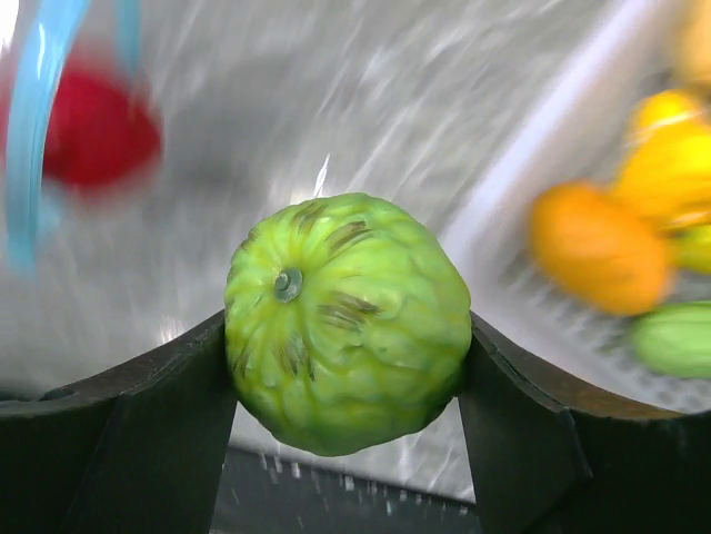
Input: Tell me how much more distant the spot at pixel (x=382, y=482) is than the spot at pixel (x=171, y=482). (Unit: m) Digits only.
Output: 0.212
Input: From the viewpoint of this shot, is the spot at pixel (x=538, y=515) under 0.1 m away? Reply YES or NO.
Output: YES
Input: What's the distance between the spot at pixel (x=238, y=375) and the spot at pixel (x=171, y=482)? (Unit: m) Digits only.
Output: 0.030
